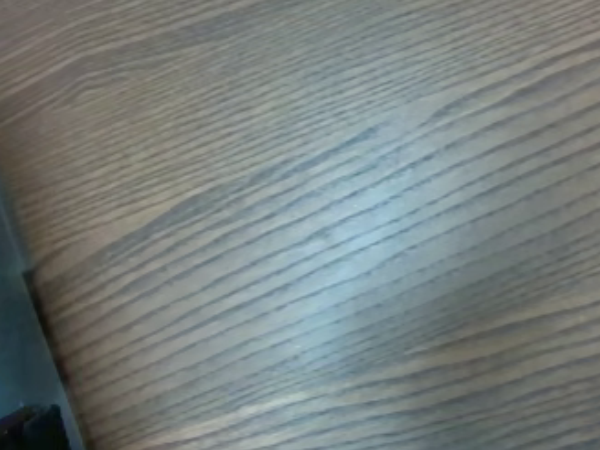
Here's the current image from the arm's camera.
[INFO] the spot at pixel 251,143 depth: 0.334 m
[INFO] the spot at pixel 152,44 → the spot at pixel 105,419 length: 0.215 m
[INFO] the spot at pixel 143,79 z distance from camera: 0.348 m
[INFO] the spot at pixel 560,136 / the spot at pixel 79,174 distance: 0.269 m
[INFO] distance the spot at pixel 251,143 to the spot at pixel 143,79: 0.076 m
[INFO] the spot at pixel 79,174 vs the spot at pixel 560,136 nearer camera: The spot at pixel 560,136
